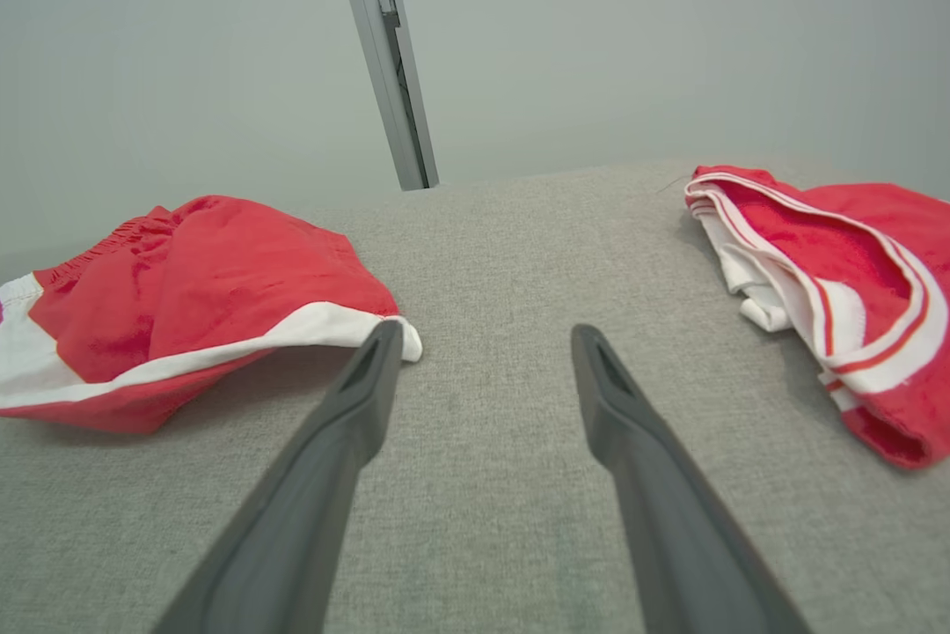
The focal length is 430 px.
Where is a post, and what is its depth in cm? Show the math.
Location: (394, 87)
Opposite edges: (376, 97), (421, 88)
Span in the image = √((421 - 376)² + (97 - 88)²) = 46 px
Actual span ≈ 6.6 cm
Depth = focal length × actual span / span in the image = 430 × 6.6 / 46 = 61.7 cm
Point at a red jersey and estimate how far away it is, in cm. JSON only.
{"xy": [899, 291], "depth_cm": 18.6}
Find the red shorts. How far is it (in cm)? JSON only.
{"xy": [195, 272], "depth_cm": 21.5}
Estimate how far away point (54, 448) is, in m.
0.20
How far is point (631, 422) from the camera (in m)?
0.08
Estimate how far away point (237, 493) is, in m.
0.17
